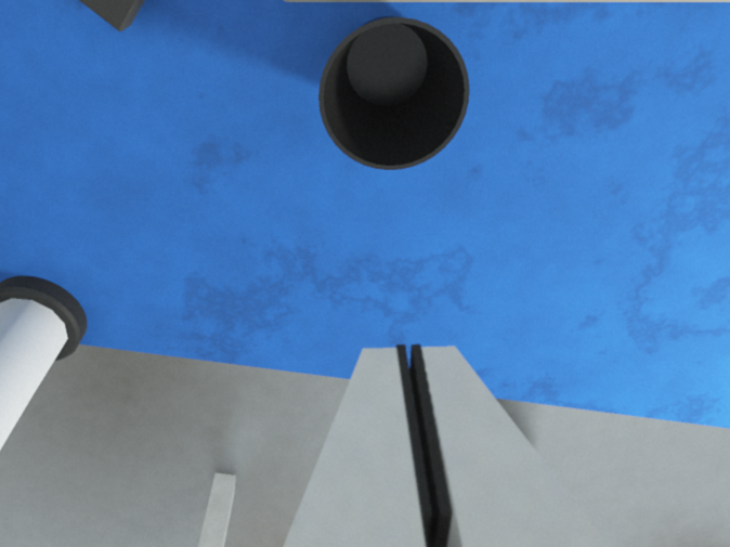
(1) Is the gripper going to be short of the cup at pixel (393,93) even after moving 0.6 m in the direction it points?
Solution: No
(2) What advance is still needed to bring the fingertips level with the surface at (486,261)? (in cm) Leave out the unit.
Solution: 35.1
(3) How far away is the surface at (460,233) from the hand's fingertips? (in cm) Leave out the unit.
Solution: 40.8
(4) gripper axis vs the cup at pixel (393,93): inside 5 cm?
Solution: No
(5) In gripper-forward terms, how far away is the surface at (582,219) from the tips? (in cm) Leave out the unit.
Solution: 35.0
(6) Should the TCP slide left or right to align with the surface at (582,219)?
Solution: right
